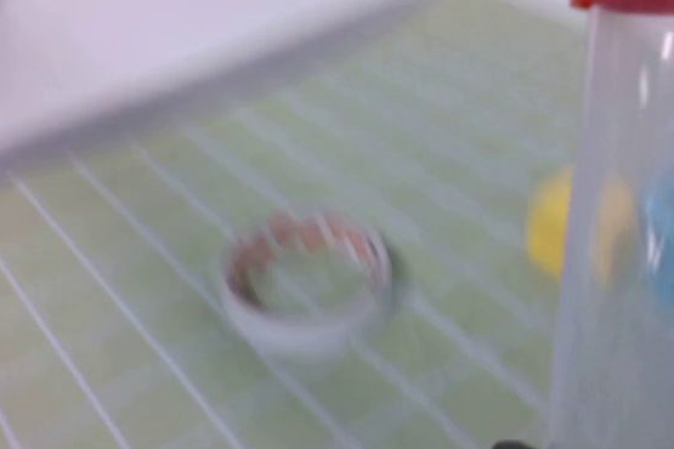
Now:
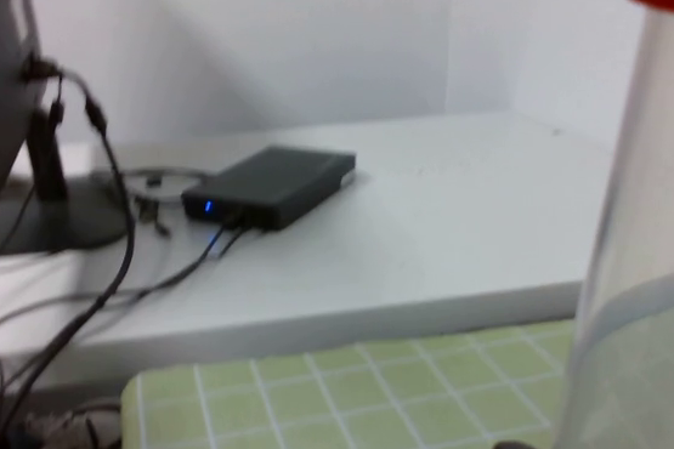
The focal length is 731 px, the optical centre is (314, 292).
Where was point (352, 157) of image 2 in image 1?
out of view
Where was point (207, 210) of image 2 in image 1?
out of view
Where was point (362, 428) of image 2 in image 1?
[35, 279]
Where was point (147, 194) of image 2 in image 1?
out of view
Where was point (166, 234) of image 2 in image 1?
out of view
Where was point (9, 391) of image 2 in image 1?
out of view
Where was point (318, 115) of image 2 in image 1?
out of view
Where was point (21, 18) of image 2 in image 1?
out of view
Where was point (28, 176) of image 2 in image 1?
out of view
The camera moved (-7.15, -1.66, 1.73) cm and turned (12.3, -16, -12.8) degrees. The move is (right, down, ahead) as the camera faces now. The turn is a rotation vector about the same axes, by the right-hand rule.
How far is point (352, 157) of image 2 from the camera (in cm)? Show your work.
In image 1: out of view, so can't triangulate
Depth ~ 80.9 cm
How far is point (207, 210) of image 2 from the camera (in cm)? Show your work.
In image 1: out of view, so can't triangulate
Depth ~ 70.0 cm
